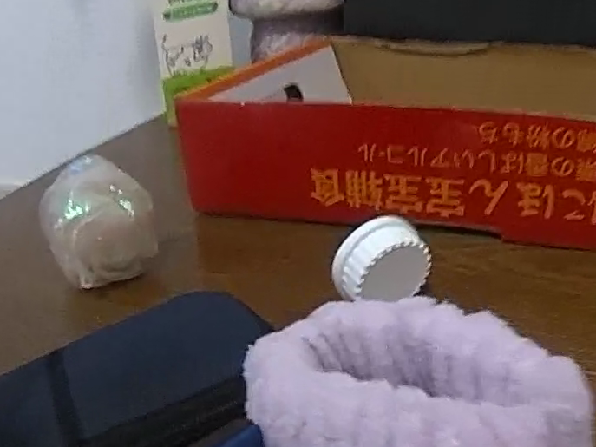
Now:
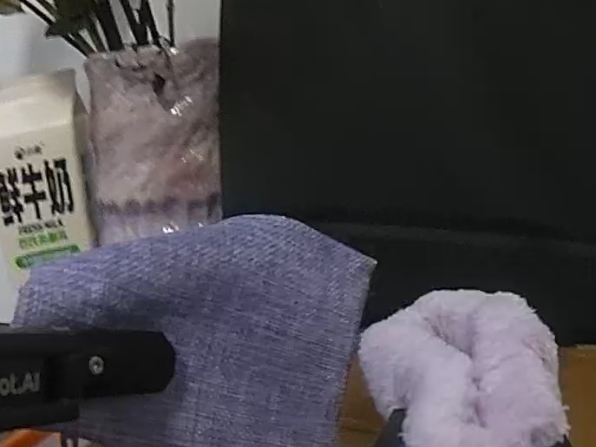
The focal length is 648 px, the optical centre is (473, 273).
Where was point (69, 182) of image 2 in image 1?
out of view
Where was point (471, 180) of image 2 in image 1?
out of view
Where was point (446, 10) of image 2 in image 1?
out of view
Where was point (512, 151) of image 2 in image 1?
out of view
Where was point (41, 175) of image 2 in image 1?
out of view
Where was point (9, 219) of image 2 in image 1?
out of view
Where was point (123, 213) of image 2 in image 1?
out of view
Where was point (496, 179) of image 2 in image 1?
out of view
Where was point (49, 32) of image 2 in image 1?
out of view
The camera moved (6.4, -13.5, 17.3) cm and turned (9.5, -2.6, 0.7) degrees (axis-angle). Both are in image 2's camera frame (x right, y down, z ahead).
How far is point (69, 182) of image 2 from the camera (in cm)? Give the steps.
Match in image 1: out of view, so can't triangulate
Depth by eye ≈ 37.7 cm
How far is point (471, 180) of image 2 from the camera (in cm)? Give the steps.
Match in image 1: out of view, so can't triangulate
Depth by eye ≈ 33.0 cm
